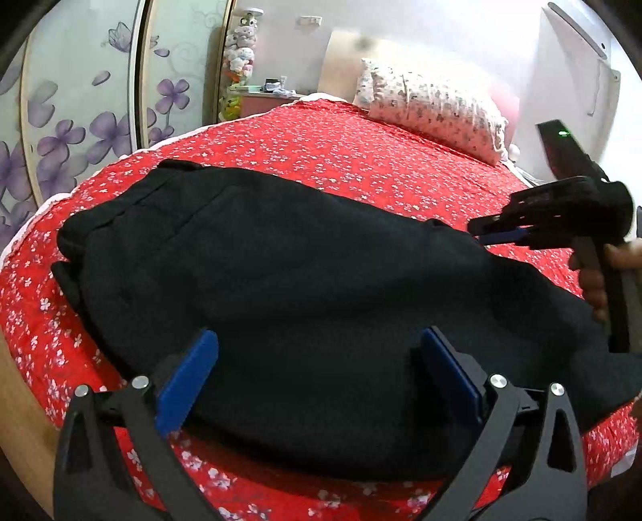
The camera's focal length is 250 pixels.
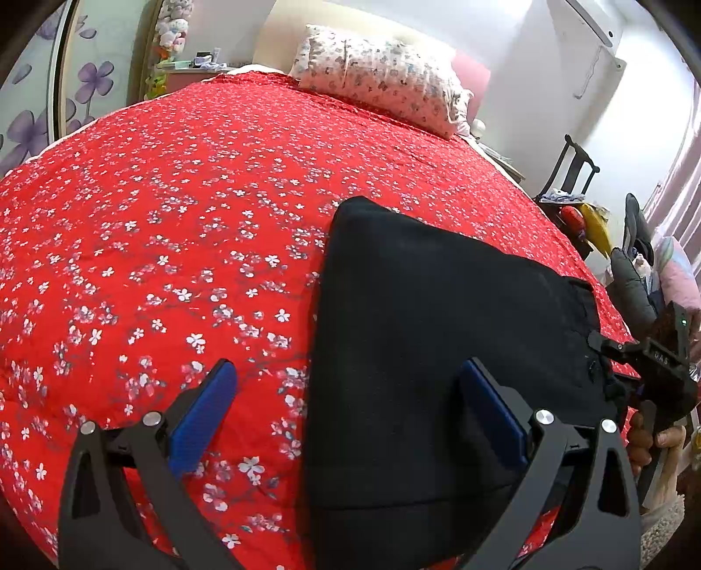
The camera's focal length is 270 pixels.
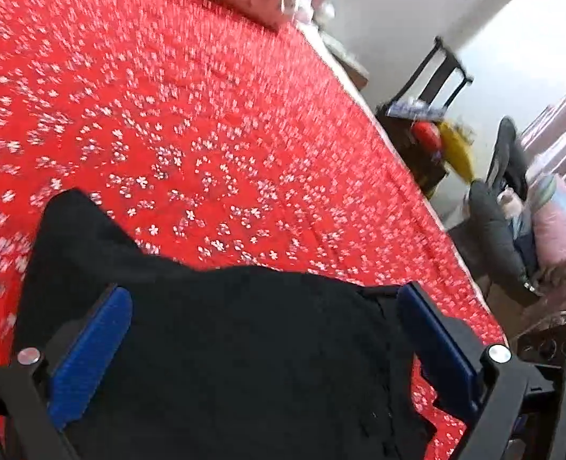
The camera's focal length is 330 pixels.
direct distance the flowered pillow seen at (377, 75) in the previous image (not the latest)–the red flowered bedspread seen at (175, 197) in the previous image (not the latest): 990 millimetres
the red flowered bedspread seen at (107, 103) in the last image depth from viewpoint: 300 millimetres
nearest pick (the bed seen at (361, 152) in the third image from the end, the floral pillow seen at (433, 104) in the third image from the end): The bed
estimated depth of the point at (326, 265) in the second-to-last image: 180 millimetres
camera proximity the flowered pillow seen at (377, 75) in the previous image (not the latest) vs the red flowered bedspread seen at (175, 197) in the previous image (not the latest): The red flowered bedspread
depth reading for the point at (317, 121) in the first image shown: 699 millimetres
